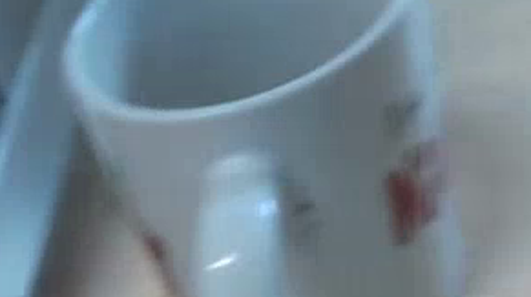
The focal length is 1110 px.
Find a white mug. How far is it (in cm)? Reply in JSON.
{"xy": [250, 71], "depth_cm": 30.0}
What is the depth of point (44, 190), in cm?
33.9
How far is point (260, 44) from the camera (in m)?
0.296
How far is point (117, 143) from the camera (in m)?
0.247
